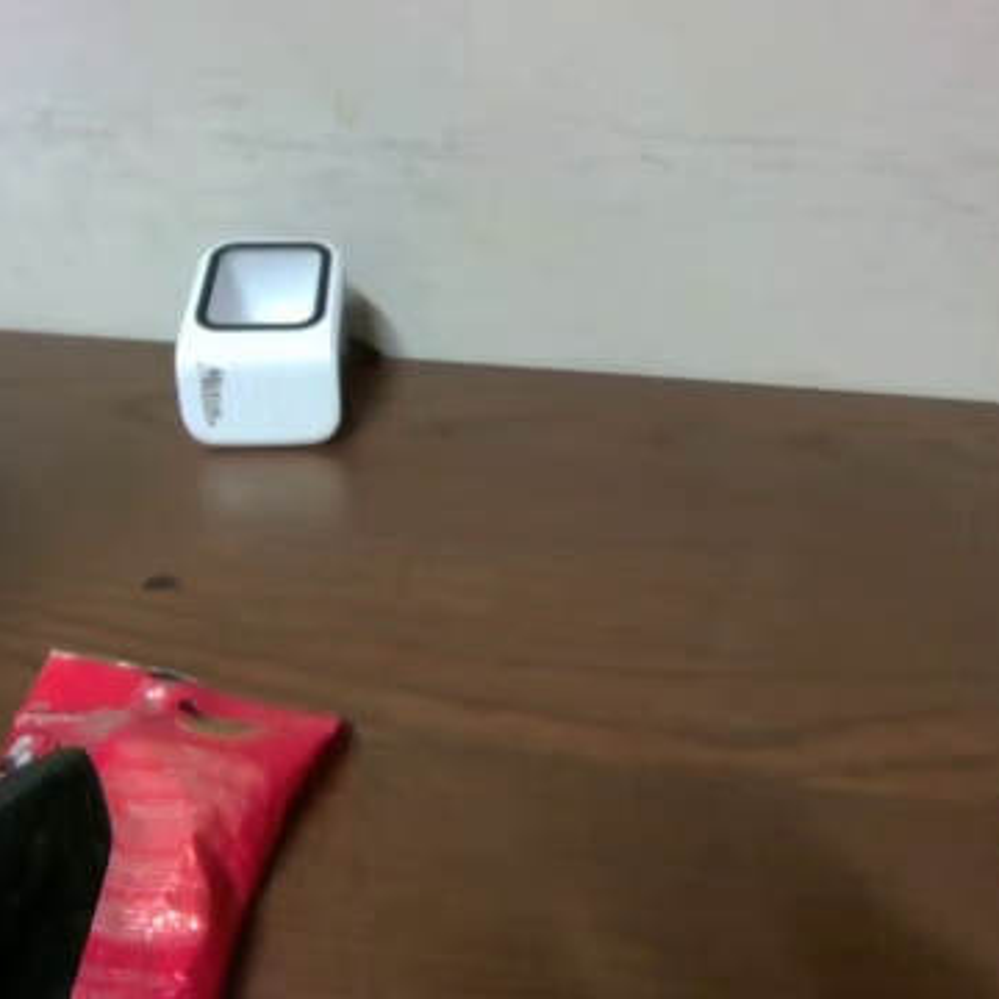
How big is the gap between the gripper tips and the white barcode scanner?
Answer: 42.9 cm
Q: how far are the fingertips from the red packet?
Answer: 20.8 cm
